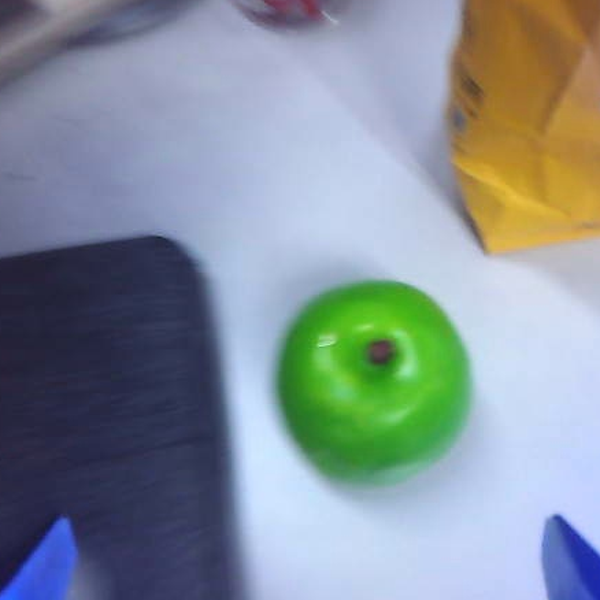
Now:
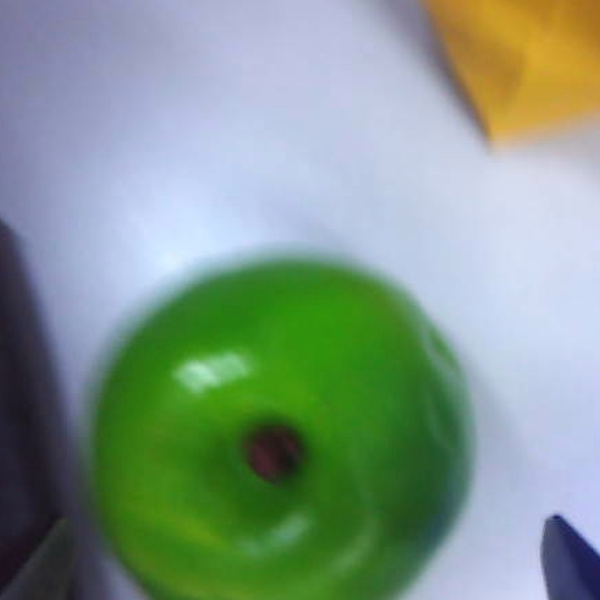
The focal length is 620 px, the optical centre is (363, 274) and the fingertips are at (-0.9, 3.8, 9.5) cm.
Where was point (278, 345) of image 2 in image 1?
[385, 307]
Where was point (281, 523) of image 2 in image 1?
[384, 381]
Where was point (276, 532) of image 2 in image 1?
[382, 385]
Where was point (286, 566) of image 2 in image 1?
[386, 401]
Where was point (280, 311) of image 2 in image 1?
[384, 294]
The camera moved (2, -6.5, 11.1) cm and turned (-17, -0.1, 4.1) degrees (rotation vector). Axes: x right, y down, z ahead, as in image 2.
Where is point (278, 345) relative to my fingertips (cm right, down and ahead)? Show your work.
Match in image 1: (385, 307)
Lens distortion: small
With the camera's turn undone = (385, 307) rotated by (17, 0.1, -4.1) degrees = (382, 118)
Disparity in y = 118 - 345 = -227 px
Pixels from centre = 118 - 274 = -156 px
Depth = (focal length * move down - pixels from centre * move ahead) / disparity = (620 * (-6.5) - (-156) * 11.1) / (-227) = (-4030 - (-1731.6)) / (-227) = -2298.4 / (-227) = 10.1 cm
Right of the camera = (x - centre x) * depth / focal length = (278 - 363) * 10.1 / 620 = -1.4 cm
Down from the camera = (y - centre y) * depth / focal length = (345 - 274) * 10.1 / 620 = 1.2 cm
From the fingertips = (right, down, depth) - fingertips = (-1.4, 1.2, 10.1) - (-0.9, 3.8, 9.5) = (-0.5, -2.6, 0.6) cm
Is that point where the fingertips would close? no
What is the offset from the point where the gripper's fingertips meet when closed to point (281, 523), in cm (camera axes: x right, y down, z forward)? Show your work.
Match in image 1: (384, 381)
Lens distortion: small
With the camera's turn undone = (384, 381) rotated by (17, 0.1, -4.1) degrees = (386, 194)
Disparity in y = 194 - 523 = -329 px
Pixels from centre = 194 - 274 = -80 px
Depth = (focal length * move down - pixels from centre * move ahead) / disparity = (620 * (-6.5) - (-80) * 11.1) / (-329) = (-4030 - (-888)) / (-329) = -3142 / (-329) = 9.6 cm
Right of the camera = (x - centre x) * depth / focal length = (281 - 363) * 9.6 / 620 = -1.3 cm
Down from the camera = (y - centre y) * depth / focal length = (523 - 274) * 9.6 / 620 = 3.9 cm
From the fingertips = (right, down, depth) - fingertips = (-1.3, 3.9, 9.6) - (-0.9, 3.8, 9.5) = (-0.4, 0.1, 0.1) cm
Is that point where the fingertips would close? yes
